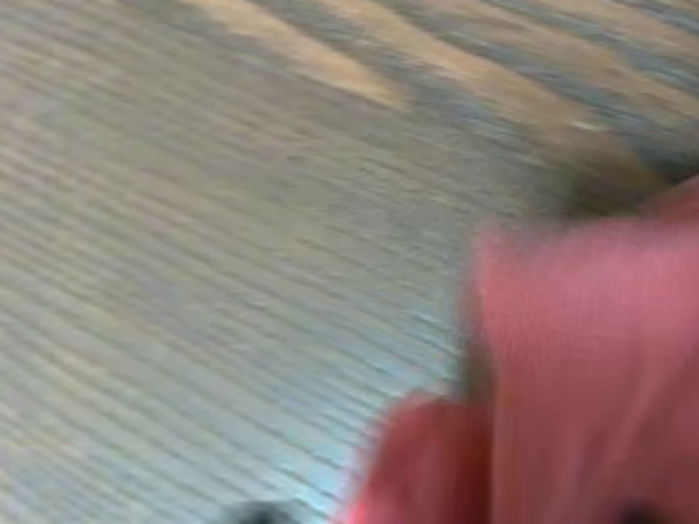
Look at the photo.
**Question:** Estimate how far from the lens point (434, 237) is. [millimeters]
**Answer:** 159 mm

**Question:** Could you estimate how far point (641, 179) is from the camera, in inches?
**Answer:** 5.8 in

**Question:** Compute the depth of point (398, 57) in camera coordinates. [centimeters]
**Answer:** 16.6 cm

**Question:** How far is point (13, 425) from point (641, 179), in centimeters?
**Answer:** 14.5 cm

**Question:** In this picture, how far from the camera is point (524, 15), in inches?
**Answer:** 6.3 in

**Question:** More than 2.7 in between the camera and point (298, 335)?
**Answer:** yes

